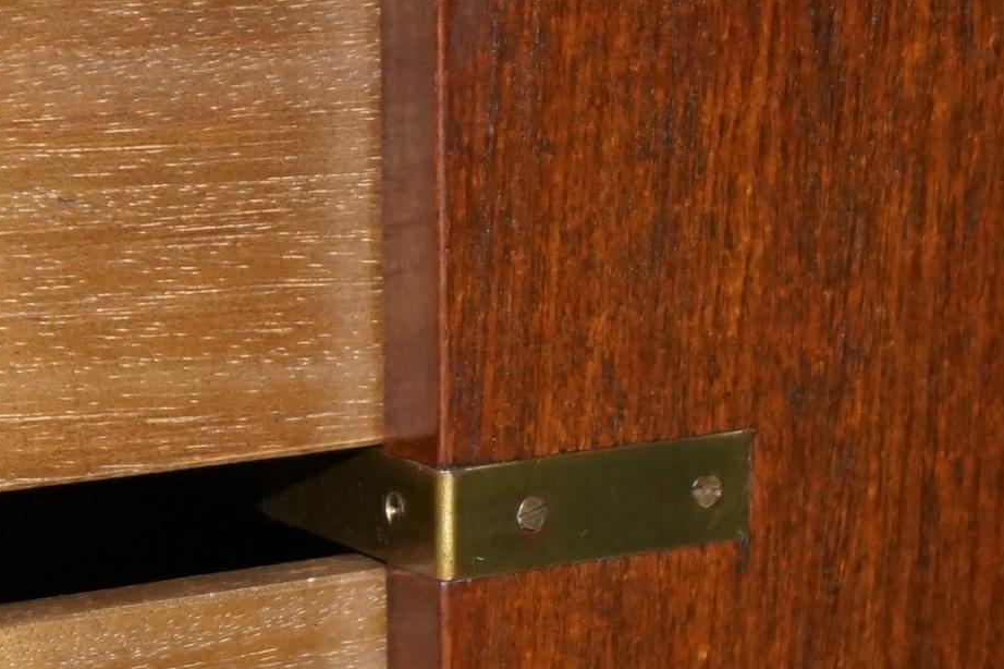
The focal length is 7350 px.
**Question:** Camera-to-brass hardware near [529, 507] range?
**Answer:** Roughly 1.118 m.

